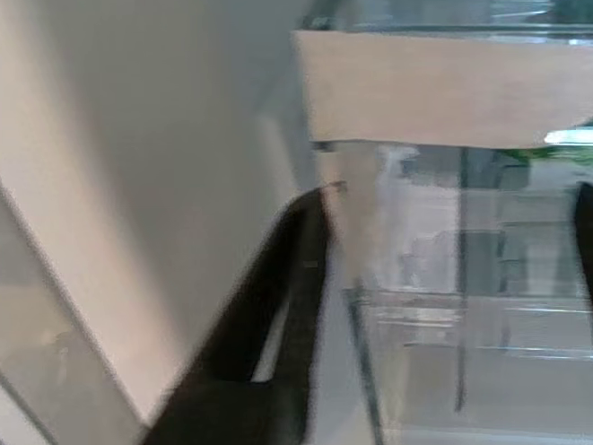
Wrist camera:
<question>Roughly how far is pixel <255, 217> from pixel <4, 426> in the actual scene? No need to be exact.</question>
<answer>17 cm</answer>
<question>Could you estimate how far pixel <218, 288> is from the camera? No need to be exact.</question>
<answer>33 cm</answer>
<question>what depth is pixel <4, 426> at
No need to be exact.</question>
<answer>34 cm</answer>
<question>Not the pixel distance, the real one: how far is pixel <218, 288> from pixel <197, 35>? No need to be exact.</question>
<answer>14 cm</answer>
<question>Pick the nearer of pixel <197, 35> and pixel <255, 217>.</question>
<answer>Pixel <197, 35></answer>
